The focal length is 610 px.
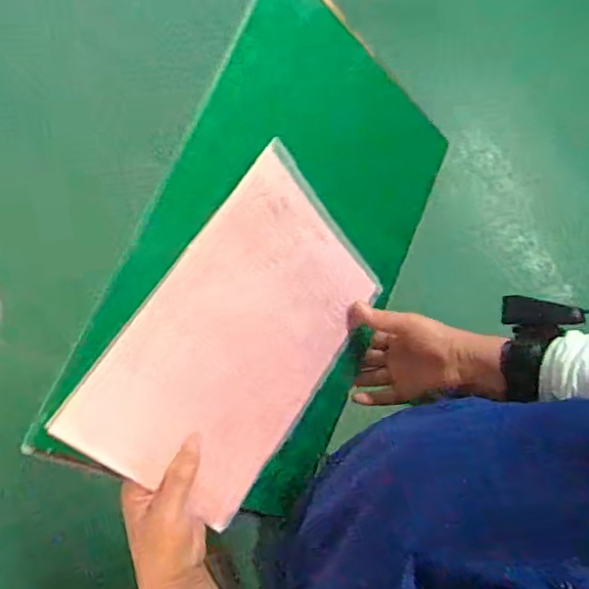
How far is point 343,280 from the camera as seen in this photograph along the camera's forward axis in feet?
2.092

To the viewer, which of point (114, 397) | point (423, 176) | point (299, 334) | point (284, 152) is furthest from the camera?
point (423, 176)

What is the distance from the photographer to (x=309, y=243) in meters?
0.603

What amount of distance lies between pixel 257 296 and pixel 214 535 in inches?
9.10

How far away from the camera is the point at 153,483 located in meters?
0.527

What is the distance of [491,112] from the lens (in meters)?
0.863

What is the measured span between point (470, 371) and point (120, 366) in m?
0.326

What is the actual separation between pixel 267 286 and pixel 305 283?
1.88 inches

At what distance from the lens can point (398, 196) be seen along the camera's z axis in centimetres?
69.5

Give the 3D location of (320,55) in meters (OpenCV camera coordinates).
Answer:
(0.025, -0.233, 0.597)

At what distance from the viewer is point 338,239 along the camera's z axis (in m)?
0.626

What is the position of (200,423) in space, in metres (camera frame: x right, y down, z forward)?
(-0.086, 0.119, 0.564)

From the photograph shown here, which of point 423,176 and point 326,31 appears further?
point 423,176

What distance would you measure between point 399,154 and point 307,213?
153mm

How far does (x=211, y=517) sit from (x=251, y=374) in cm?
14.0

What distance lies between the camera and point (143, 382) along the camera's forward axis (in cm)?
51.9

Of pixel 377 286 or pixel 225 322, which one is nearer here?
pixel 225 322

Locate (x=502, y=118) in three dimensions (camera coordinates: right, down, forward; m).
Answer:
(0.286, -0.242, 0.841)

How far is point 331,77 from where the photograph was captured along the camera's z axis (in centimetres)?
61.3

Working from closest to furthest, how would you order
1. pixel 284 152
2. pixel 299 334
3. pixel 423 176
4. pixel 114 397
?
1. pixel 114 397
2. pixel 284 152
3. pixel 299 334
4. pixel 423 176

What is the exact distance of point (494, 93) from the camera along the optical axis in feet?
2.803

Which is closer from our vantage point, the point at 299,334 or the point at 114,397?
the point at 114,397

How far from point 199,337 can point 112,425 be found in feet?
0.345
